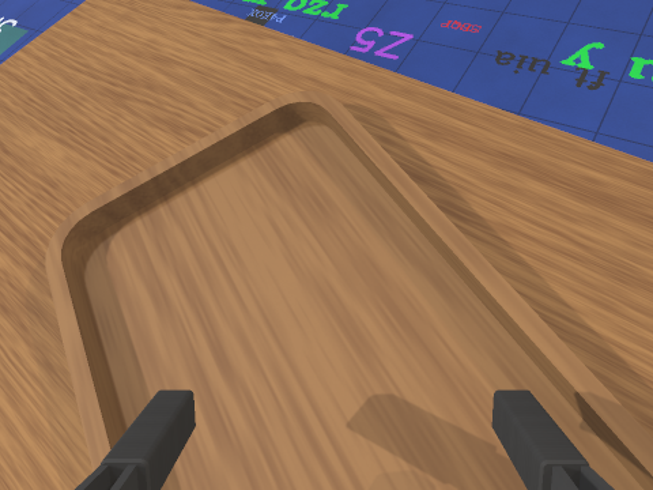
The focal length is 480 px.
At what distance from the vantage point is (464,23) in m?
0.242

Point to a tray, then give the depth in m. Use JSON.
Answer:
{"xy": [314, 321], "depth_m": 0.171}

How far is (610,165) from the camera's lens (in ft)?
0.597

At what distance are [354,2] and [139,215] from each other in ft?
0.555

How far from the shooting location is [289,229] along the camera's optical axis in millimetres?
195

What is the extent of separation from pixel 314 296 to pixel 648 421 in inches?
4.33

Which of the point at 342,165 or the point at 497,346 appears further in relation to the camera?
the point at 342,165

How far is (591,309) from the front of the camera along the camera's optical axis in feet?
0.511

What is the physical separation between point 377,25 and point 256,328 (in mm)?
178

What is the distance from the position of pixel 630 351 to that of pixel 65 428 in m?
0.193

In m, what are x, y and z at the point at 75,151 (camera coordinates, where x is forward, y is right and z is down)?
(0.253, -0.132, -0.049)

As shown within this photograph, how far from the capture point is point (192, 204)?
0.698 ft

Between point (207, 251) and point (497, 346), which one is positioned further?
point (207, 251)

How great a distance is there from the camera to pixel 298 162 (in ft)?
0.697

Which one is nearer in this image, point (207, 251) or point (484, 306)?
point (484, 306)

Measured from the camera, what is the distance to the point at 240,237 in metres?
0.198

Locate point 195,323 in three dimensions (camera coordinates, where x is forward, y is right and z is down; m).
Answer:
(0.181, -0.049, 0.030)

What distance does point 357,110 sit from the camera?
0.226 m
